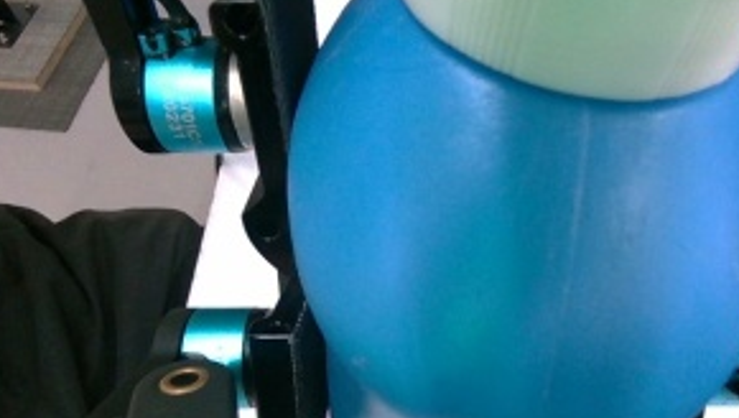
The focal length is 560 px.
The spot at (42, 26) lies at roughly 61.3 inches from the camera.
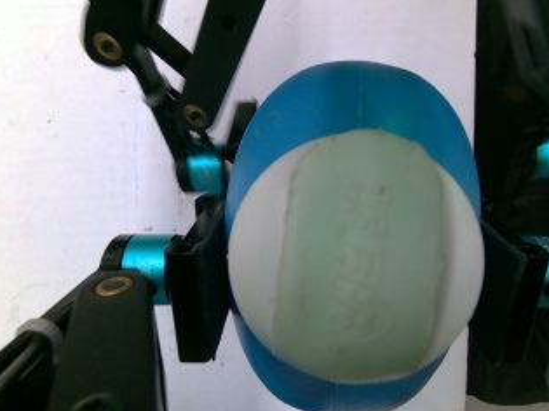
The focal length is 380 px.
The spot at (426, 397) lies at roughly 13.0 inches from the camera.
